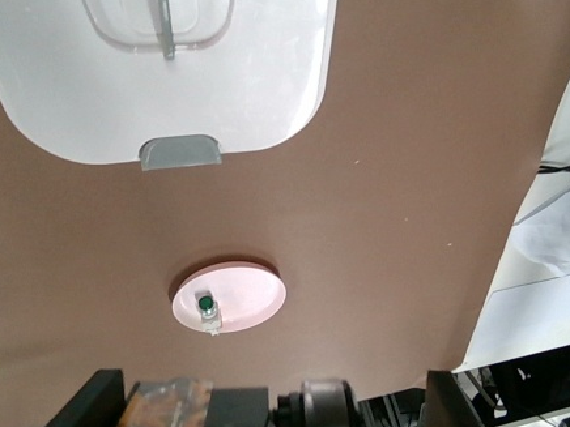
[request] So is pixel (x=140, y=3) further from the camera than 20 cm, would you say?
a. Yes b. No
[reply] a
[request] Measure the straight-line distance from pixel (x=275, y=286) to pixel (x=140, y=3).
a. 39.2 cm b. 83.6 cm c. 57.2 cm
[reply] c
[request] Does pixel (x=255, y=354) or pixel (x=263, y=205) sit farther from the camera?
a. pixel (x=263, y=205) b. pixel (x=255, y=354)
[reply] b
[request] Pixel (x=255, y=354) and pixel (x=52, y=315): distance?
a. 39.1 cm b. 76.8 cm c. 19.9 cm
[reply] a
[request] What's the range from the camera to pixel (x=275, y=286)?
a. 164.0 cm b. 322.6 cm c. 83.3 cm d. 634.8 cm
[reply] c
